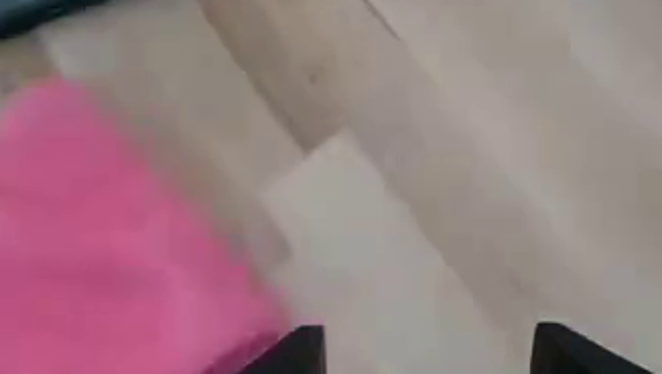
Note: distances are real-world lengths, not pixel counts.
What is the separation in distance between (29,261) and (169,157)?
0.07 meters

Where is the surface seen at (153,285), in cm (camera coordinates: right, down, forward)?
(-6.1, 3.4, 22.9)

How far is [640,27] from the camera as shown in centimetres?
24.7

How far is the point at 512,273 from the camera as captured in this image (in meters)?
0.23

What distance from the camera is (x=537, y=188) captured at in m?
0.23

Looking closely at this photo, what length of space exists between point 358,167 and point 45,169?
12.0cm

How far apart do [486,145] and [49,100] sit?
0.17m

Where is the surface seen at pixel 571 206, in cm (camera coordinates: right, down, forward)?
(8.6, 0.7, 23.0)

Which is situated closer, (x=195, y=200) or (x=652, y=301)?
(x=652, y=301)

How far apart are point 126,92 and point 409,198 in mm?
134

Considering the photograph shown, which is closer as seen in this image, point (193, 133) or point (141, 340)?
point (141, 340)

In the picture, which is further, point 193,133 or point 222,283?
point 193,133

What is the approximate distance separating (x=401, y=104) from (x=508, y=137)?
4.4 cm

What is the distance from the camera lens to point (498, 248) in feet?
0.76

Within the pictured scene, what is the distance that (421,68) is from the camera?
264 mm

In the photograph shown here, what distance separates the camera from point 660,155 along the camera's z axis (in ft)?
0.75

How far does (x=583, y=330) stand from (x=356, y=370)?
0.08 m

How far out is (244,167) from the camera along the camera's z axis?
267 mm

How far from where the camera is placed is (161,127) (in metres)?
0.28

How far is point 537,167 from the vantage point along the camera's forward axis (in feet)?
0.78

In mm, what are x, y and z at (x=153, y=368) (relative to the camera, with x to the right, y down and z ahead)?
(-60, 62, 222)
